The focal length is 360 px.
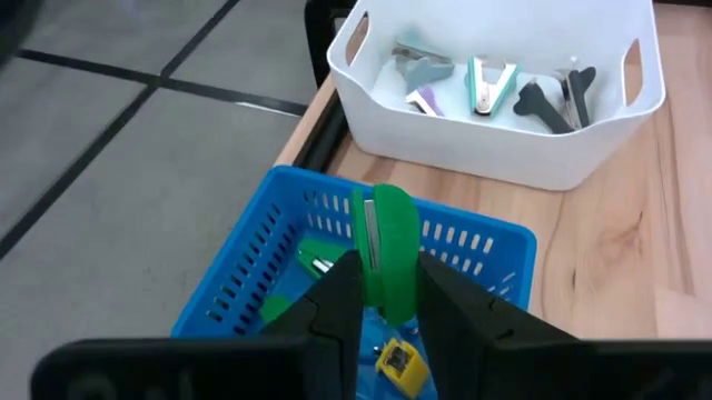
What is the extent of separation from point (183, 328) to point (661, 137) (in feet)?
1.151

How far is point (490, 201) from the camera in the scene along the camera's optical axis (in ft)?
0.847

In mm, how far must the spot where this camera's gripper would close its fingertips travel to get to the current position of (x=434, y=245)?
110

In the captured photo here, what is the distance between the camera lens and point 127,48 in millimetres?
1948

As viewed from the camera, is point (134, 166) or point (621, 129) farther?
point (134, 166)

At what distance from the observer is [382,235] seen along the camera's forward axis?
4.13 inches

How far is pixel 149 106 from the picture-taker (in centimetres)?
166.3

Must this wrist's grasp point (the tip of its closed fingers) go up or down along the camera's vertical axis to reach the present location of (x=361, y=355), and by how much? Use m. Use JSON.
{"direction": "down", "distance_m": 0.067}

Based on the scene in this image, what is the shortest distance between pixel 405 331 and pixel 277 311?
0.076 metres

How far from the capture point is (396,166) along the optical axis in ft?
0.924

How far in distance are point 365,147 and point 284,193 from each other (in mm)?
88

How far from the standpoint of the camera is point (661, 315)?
0.207 meters

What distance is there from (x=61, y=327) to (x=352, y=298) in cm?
144.1

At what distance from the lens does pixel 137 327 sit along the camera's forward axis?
109.4 cm

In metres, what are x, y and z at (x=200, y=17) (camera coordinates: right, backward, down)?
(-0.908, -2.058, -1.075)

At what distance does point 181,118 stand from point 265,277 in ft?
5.277

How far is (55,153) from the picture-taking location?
5.050 feet

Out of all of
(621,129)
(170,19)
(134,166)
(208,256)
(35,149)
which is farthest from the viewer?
(170,19)

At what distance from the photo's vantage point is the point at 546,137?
213 mm

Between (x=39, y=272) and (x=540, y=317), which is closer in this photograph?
(x=540, y=317)

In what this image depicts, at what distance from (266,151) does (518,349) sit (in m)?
1.466

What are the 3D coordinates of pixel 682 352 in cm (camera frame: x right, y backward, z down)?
(3.2, -3.5, 1.5)

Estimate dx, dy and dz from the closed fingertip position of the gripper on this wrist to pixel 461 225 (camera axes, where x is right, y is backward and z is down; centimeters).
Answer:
(4.5, -8.4, -0.8)

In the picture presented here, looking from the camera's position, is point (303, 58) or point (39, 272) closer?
point (39, 272)

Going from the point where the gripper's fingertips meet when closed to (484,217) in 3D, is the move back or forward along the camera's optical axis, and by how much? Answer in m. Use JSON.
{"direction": "forward", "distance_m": 0.079}

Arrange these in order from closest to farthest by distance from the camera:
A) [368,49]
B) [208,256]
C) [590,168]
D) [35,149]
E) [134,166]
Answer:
[590,168] < [368,49] < [208,256] < [134,166] < [35,149]

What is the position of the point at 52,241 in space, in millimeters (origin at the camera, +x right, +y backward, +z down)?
(-1109, -1293, 139)
